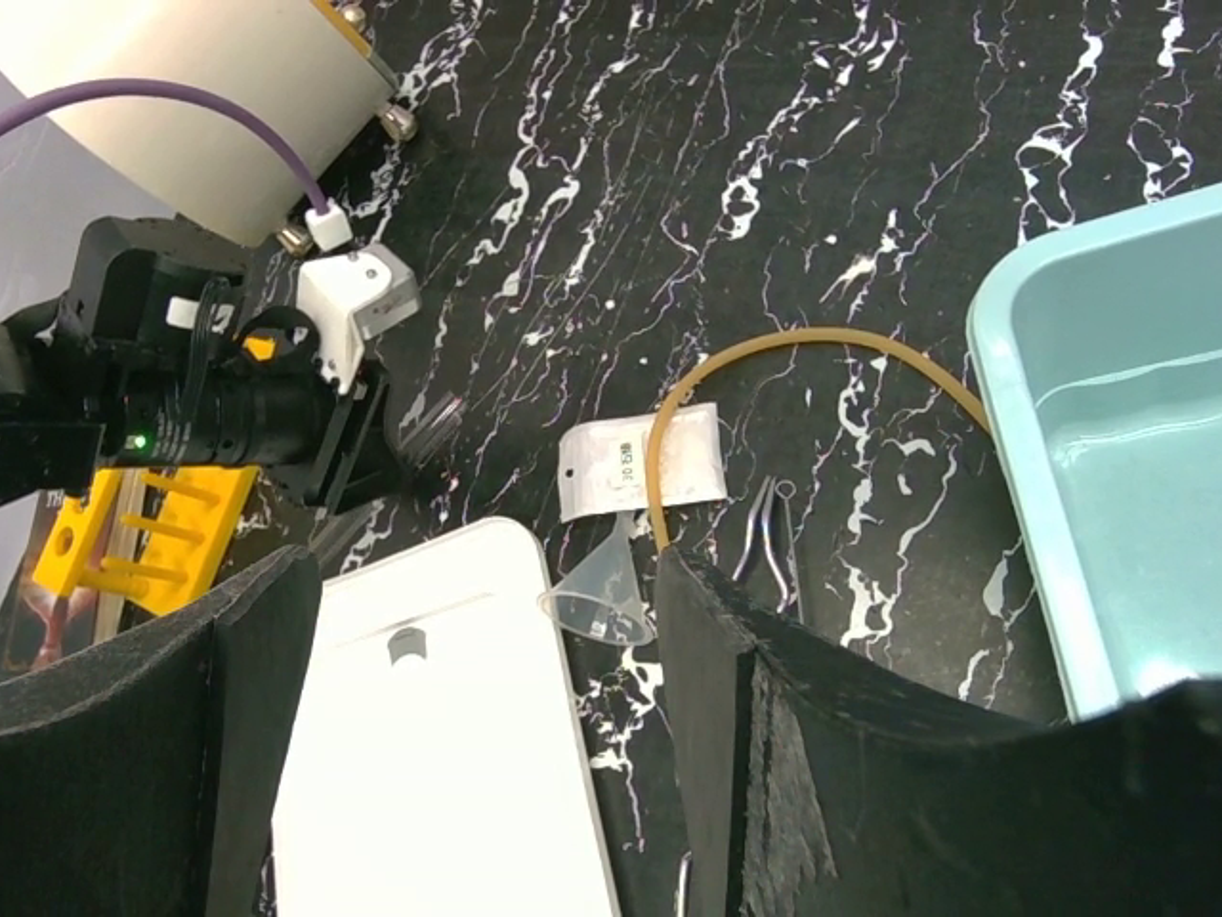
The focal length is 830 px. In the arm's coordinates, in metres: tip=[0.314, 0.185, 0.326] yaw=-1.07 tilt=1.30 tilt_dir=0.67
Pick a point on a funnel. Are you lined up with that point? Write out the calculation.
Funnel: pixel (581, 616)
Where the gripper would land if lowered straight down: (819, 707)
Error right in the image ≈ -0.123 m
Error up in the image ≈ 0.057 m
Image right, in the arm's axes = (cos(yaw), sin(yaw)) = (cos(-1.07), sin(-1.07)) = (0.480, -0.877)
Image up, in the arm's axes = (-sin(yaw), cos(yaw)) = (0.877, 0.480)
Move = error right × image right + error up × image up = -0.123 × (0.480, -0.877) + 0.057 × (0.877, 0.480) = (-0.009, 0.135) m
Goal = tip + move = (0.314, 0.185) + (-0.009, 0.135) = (0.305, 0.320) m
Length of the move = √((-0.009)² + 0.135²) = 0.135 m
Lined up (within 0.02 m)? 0.135 ≥ 0.02, so no
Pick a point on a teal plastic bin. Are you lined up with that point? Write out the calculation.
Teal plastic bin: pixel (1150, 323)
Where the gripper would land if lowered straight down: (819, 707)
Error right in the image ≈ 0.154 m
Error up in the image ≈ 0.122 m
Image right, in the arm's axes = (cos(yaw), sin(yaw)) = (cos(-1.07), sin(-1.07)) = (0.480, -0.877)
Image up, in the arm's axes = (-sin(yaw), cos(yaw)) = (0.877, 0.480)
Move = error right × image right + error up × image up = 0.154 × (0.480, -0.877) + 0.122 × (0.877, 0.480) = (0.181, -0.076) m
Goal = tip + move = (0.314, 0.185) + (0.181, -0.076) = (0.495, 0.109) m
Length of the move = √(0.181² + (-0.076)²) = 0.196 m
Lined up (within 0.02 m)? 0.196 ≥ 0.02, so no
